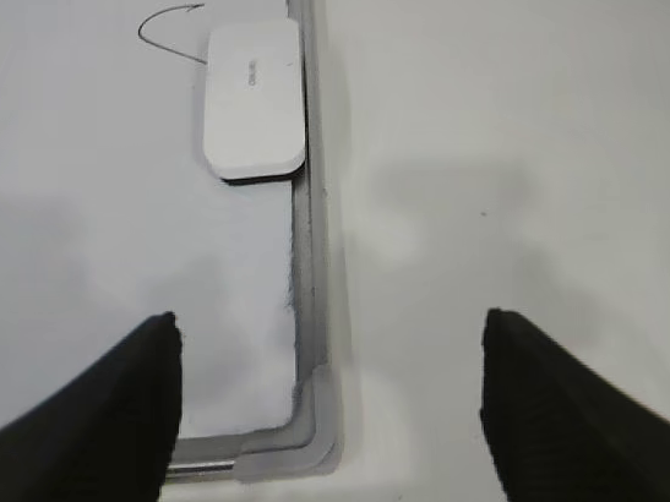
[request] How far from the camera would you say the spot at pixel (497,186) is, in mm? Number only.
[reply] 389
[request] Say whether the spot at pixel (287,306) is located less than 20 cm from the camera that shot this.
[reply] no
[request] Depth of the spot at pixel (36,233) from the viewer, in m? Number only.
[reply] 0.373
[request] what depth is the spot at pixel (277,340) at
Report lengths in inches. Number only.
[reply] 13.1
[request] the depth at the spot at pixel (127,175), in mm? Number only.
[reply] 394
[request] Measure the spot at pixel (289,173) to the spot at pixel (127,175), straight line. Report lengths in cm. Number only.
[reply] 10.6
